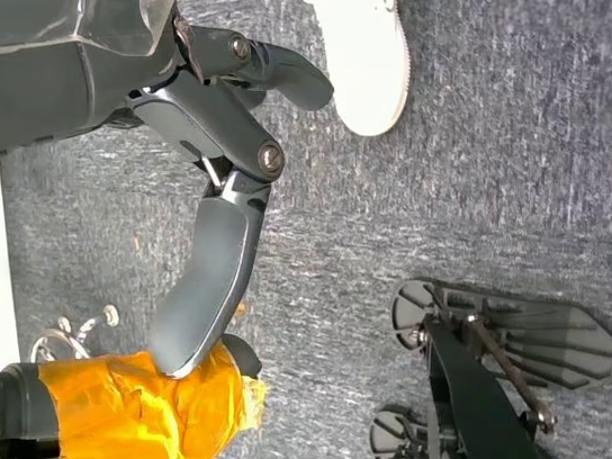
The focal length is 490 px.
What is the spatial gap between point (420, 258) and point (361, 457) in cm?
25.1

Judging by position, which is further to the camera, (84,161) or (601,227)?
(84,161)

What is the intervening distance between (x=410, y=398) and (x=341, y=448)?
11.9cm

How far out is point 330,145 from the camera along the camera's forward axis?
520 millimetres

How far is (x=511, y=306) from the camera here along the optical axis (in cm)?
45.0

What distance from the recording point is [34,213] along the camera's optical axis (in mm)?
848

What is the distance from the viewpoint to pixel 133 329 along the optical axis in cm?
75.2

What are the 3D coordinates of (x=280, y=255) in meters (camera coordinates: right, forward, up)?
(-0.032, 0.577, -0.031)

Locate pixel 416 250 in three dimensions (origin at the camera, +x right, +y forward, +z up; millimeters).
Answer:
(106, 492, -20)

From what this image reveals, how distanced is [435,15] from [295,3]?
14.8 cm

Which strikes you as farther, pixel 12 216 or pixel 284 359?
pixel 12 216

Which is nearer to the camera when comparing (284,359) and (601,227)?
(601,227)

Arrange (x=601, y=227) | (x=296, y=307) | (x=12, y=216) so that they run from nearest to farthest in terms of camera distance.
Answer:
(x=601, y=227) → (x=296, y=307) → (x=12, y=216)

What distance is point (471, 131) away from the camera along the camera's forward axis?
17.68 inches

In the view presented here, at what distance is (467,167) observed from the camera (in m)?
0.456

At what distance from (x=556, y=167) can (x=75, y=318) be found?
2.532ft

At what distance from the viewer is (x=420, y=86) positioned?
464 mm

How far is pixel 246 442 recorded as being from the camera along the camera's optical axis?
660mm

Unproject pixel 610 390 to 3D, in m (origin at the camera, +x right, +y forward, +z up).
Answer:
(0.249, 0.431, -0.133)

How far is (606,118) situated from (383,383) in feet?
1.052

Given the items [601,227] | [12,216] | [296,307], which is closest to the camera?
[601,227]

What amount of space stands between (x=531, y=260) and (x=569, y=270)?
1.14 inches

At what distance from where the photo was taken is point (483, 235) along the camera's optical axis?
1.507 feet
